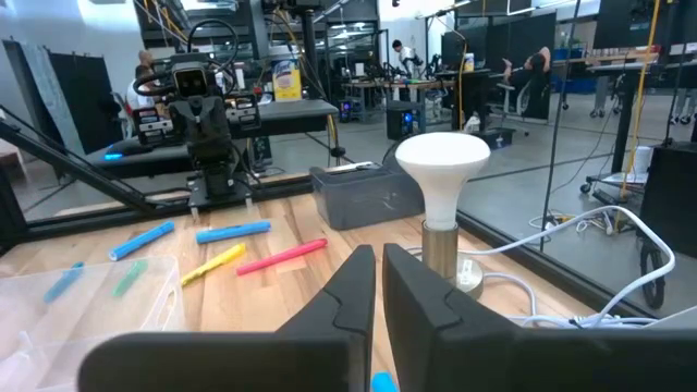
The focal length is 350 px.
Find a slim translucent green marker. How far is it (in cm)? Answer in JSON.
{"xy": [138, 267], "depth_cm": 50.0}
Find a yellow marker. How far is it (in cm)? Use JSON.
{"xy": [235, 250], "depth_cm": 52.5}
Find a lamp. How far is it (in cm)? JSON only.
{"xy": [441, 157], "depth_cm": 33.5}
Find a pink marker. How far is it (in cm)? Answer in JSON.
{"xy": [306, 248], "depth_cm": 51.8}
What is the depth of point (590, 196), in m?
2.830
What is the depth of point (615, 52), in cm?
261.1
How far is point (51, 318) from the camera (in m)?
0.409
